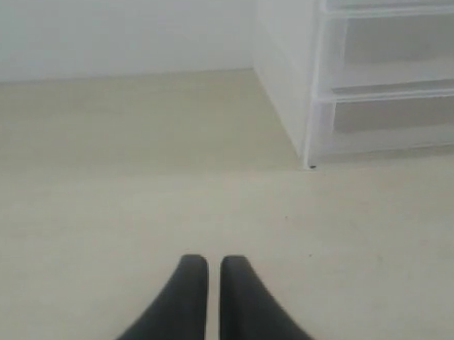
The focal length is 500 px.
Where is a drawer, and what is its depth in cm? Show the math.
Pixel: (424, 48)
Edge pixels: (434, 15), (436, 79)
Apparent size = √((436 − 434)² + (79 − 15)²) = 64 px
True size ≈ 5.9 cm
Distance = focal length × true size / apparent size = 500 × 5.9 / 64 = 46.1 cm
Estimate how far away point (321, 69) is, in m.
0.444
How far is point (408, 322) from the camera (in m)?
0.336
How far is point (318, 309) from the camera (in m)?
0.346
